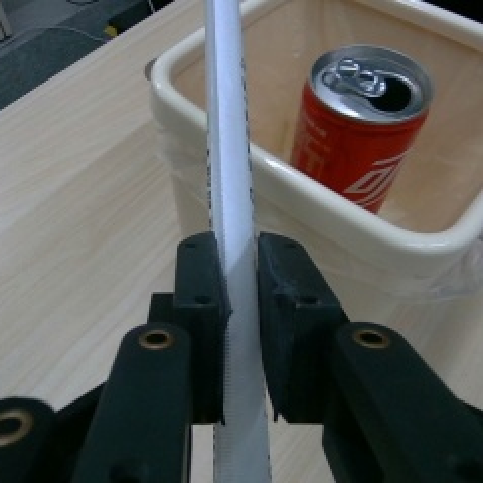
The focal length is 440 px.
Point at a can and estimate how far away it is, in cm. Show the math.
Pixel: (367, 93)
Opposite edges: (303, 91), (409, 144)
Span in pixels = √((409 - 303)² + (144 - 91)²) = 119 px
Actual span ≈ 5.2 cm
Distance from the camera = focal length × actual span / span in pixels = 440 × 5.2 / 119 = 19.2 cm
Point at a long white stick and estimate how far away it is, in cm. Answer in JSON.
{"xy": [240, 435], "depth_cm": 8.5}
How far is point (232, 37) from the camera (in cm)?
14.7
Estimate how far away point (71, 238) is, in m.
0.334
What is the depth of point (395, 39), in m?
0.255
